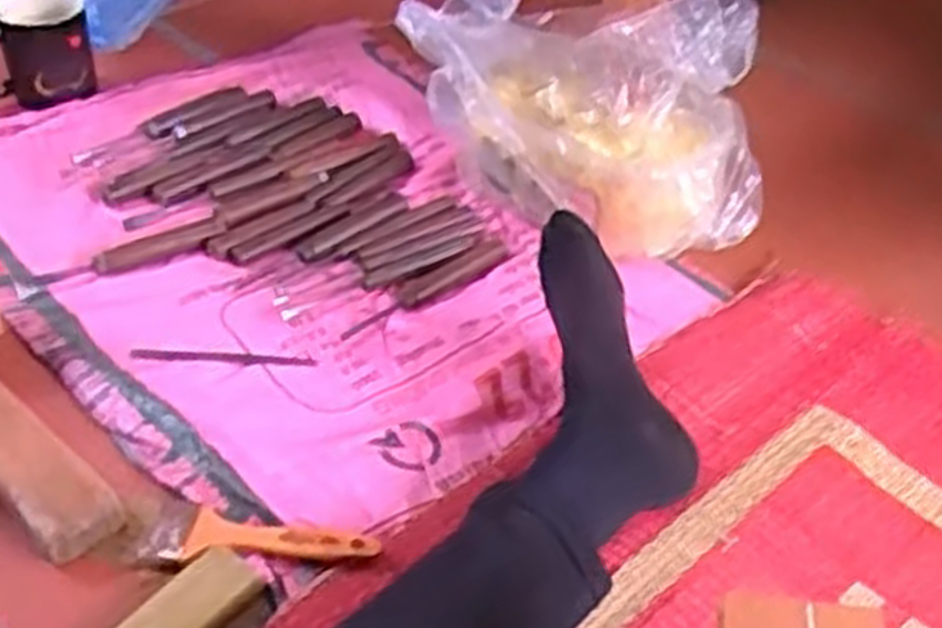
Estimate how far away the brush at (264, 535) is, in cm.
71.5
